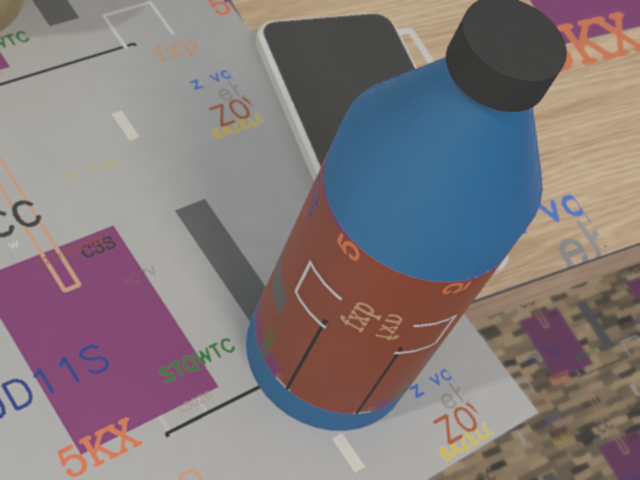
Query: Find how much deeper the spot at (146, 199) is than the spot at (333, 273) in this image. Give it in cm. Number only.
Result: 10.4
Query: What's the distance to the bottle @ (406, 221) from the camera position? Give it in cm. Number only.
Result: 34.5
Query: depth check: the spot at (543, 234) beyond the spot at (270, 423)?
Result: Yes
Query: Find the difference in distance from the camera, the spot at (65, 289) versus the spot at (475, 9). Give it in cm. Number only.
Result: 12.4
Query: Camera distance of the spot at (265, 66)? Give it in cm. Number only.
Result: 53.6
